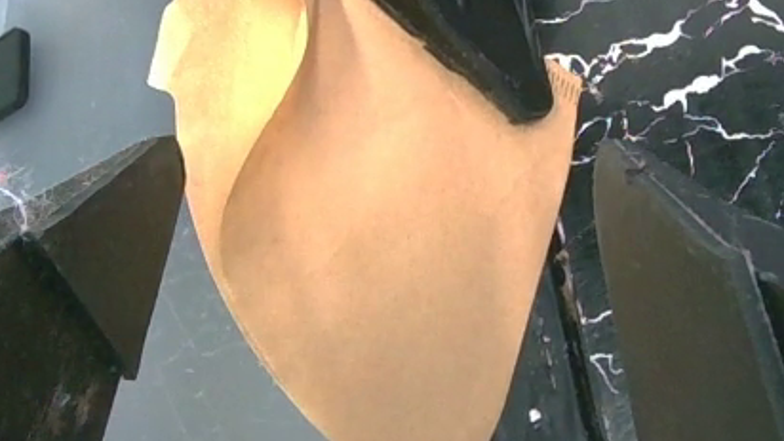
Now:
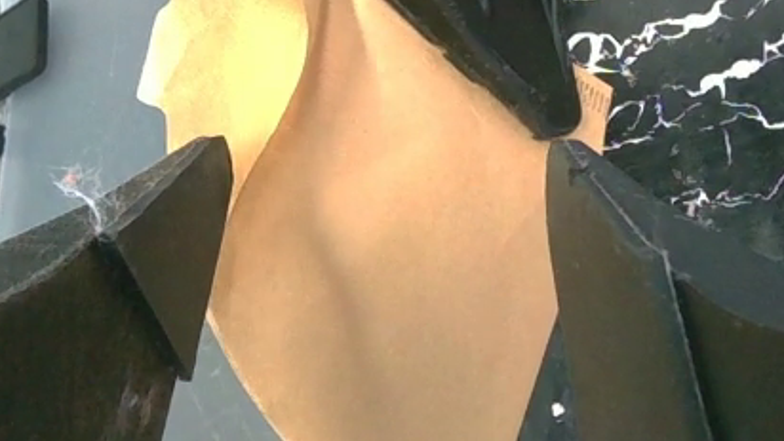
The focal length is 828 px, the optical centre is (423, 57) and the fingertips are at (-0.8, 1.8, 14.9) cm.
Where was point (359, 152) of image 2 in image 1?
[353, 136]
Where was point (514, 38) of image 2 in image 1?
[488, 31]
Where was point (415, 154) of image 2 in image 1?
[403, 140]
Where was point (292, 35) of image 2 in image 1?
[286, 26]
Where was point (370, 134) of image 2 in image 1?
[361, 118]
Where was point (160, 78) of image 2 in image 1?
[168, 66]
